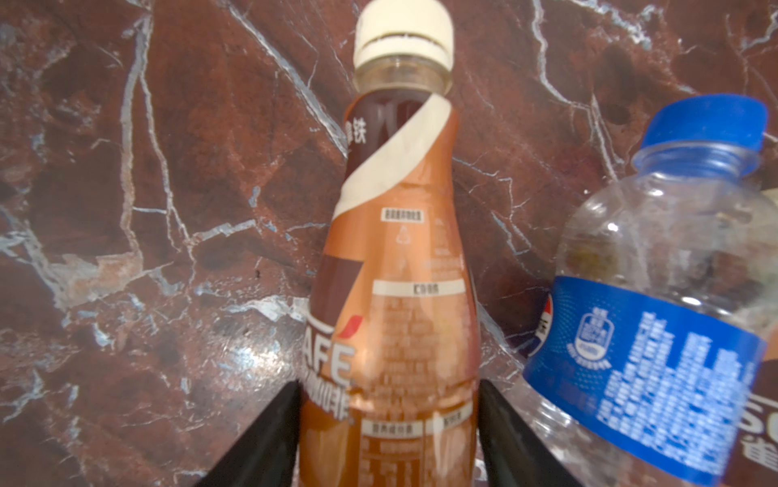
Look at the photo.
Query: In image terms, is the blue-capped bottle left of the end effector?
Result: no
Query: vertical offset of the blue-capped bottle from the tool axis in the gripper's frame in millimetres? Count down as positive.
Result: -33
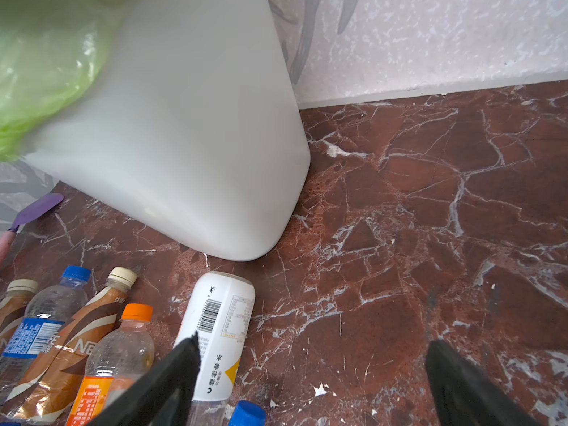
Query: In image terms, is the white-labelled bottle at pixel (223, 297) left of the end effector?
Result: yes
